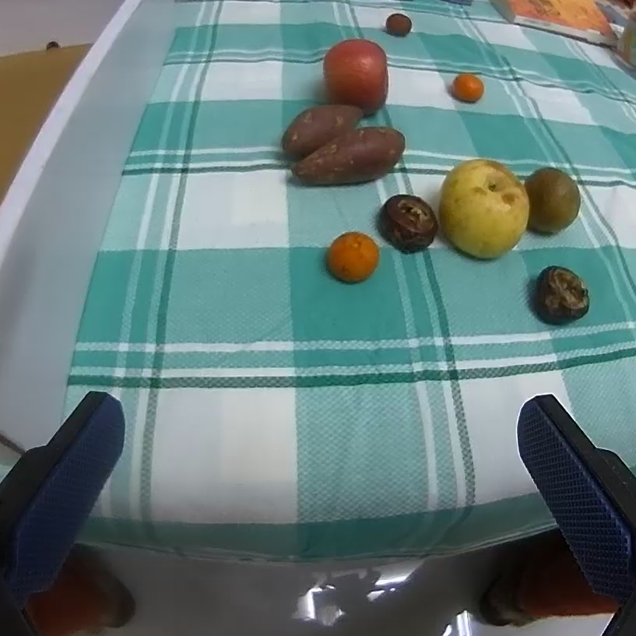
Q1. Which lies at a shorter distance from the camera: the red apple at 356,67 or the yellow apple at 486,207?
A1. The yellow apple.

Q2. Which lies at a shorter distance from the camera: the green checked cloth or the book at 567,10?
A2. The green checked cloth.

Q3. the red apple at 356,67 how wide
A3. Approximately 54 mm.

